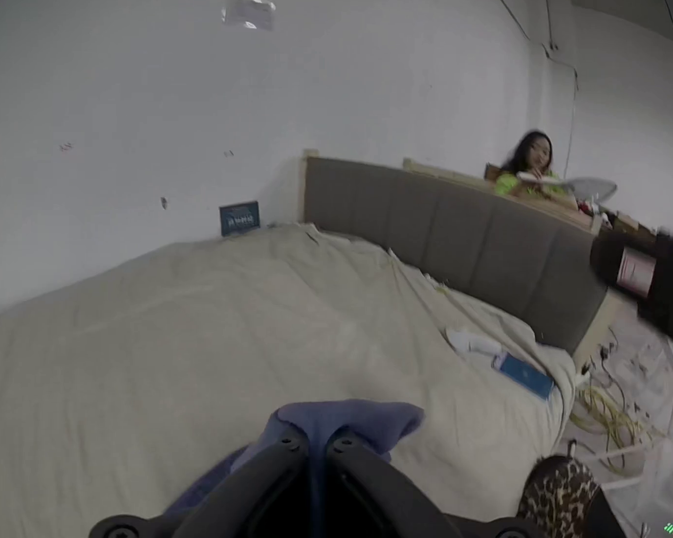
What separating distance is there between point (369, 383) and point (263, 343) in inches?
8.38

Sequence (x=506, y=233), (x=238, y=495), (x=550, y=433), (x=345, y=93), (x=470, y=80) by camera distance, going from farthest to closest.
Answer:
(x=470, y=80) → (x=345, y=93) → (x=506, y=233) → (x=550, y=433) → (x=238, y=495)

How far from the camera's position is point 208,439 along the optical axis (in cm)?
31.1

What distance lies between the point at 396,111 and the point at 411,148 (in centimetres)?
29.7

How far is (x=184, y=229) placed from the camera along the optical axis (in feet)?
3.216

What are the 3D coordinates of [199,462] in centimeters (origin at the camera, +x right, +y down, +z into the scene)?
(-18.2, 25.3, 27.5)

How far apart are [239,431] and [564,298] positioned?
699 millimetres

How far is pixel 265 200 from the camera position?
1.187m

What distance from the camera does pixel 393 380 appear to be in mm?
454

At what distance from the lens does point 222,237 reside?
1.032 metres

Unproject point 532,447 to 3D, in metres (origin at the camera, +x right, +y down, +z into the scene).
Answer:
(0.346, 0.289, 0.329)

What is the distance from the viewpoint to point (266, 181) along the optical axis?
45.63 inches

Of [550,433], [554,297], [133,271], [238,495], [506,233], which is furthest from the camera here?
[133,271]

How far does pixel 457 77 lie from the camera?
177.6 cm

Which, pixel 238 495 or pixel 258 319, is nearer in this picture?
pixel 238 495

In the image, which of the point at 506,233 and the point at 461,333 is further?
the point at 506,233

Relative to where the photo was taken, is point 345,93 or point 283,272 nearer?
point 283,272

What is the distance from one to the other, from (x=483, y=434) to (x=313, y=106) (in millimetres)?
1341

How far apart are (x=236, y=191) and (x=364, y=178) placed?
533 mm

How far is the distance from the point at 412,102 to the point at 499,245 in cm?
140.0

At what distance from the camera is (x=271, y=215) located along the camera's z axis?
123.9 cm

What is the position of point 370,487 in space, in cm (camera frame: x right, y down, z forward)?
(1.0, 5.9, 5.9)

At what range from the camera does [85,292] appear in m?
0.610
